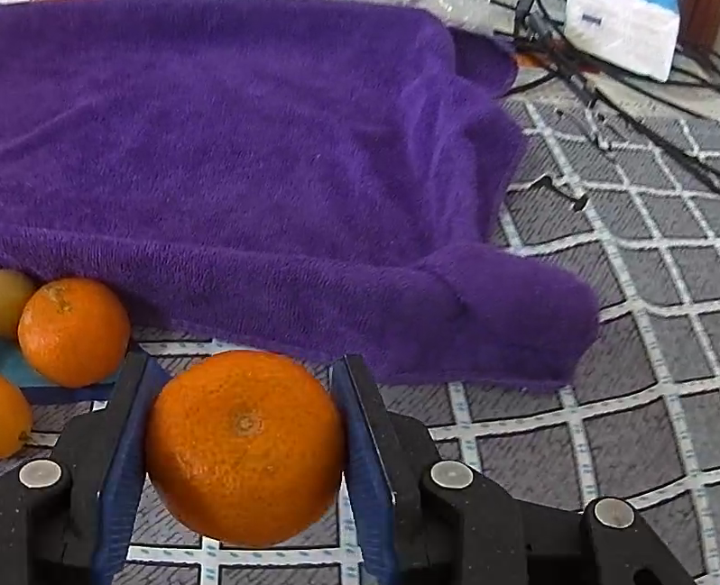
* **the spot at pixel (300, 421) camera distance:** 9.4 centimetres
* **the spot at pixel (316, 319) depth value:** 18.9 centimetres
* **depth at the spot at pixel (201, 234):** 22.6 centimetres
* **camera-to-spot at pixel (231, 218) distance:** 23.3 centimetres
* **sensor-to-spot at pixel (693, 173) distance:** 29.6 centimetres
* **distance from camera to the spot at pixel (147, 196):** 23.5 centimetres
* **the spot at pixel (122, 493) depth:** 7.5 centimetres
